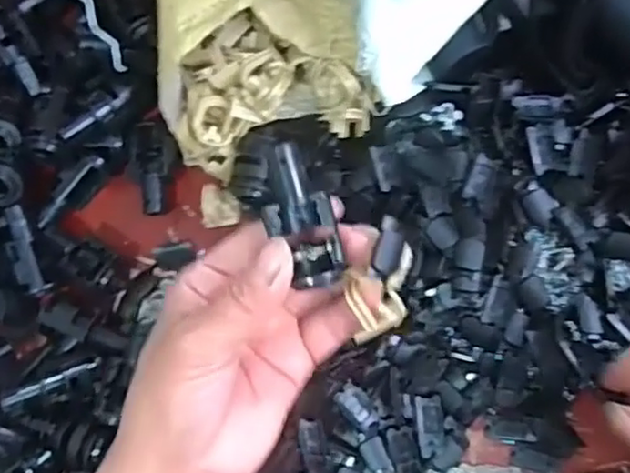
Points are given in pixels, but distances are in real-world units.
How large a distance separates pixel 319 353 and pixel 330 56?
0.15 meters

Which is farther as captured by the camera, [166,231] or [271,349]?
[166,231]

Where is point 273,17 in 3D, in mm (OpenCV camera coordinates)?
(-21, -113, 335)

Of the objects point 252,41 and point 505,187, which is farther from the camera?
point 252,41

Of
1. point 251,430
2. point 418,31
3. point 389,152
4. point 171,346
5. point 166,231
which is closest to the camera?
point 171,346

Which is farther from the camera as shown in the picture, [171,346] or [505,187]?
[505,187]

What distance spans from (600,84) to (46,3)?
1.059 feet

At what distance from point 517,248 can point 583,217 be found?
0.114 ft

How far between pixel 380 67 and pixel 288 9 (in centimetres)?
6.4

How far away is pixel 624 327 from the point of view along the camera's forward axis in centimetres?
30.9

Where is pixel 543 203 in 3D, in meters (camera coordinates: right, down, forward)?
(0.115, -0.017, 0.326)

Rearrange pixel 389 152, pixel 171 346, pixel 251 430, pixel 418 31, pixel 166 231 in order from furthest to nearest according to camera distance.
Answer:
pixel 166 231, pixel 389 152, pixel 418 31, pixel 251 430, pixel 171 346

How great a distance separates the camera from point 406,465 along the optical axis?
33.1cm

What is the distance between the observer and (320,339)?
278mm

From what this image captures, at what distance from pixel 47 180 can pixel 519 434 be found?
0.30m

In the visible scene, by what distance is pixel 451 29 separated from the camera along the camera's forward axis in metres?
0.30

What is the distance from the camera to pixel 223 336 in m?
0.23

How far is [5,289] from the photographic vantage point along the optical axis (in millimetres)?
371

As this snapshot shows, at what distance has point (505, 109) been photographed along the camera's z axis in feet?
1.08

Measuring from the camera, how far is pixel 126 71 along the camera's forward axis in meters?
0.36

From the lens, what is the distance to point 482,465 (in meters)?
0.33

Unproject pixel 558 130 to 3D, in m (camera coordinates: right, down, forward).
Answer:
(0.124, -0.054, 0.331)

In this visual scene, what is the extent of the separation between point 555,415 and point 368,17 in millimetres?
213
